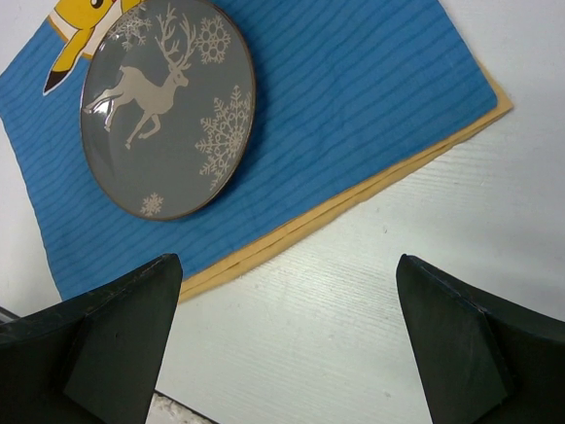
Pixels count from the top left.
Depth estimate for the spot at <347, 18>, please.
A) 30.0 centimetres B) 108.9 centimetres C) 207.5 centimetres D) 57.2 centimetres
A
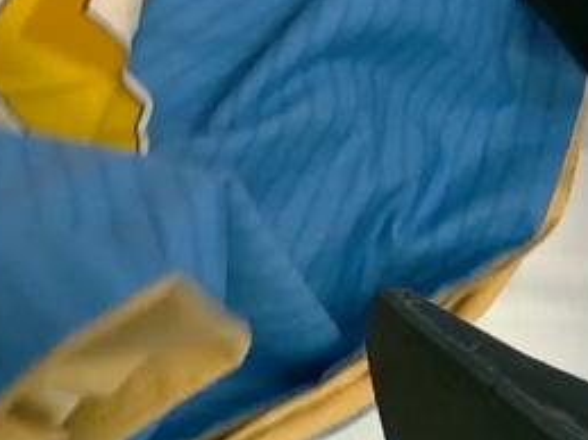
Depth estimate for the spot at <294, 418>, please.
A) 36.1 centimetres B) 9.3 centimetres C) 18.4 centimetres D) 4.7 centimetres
A
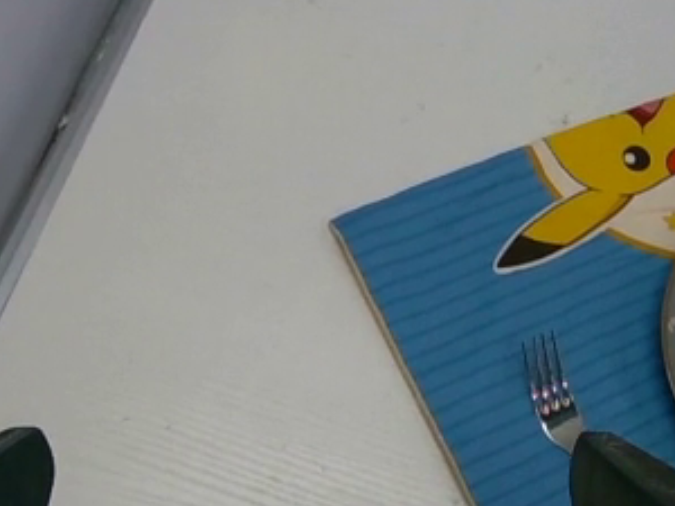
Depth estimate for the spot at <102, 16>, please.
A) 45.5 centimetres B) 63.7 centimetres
B
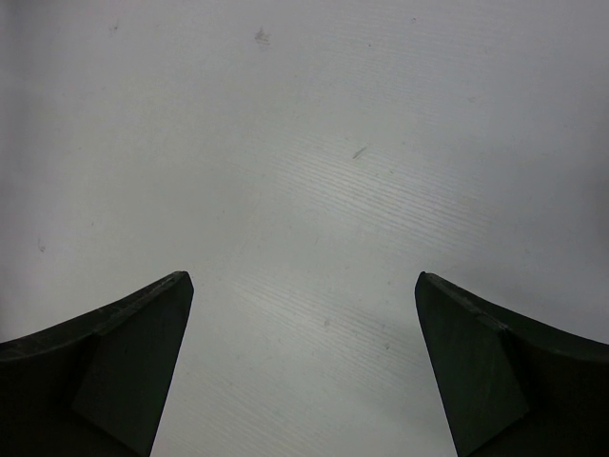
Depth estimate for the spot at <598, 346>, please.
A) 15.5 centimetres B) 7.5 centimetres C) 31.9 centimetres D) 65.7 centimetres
B
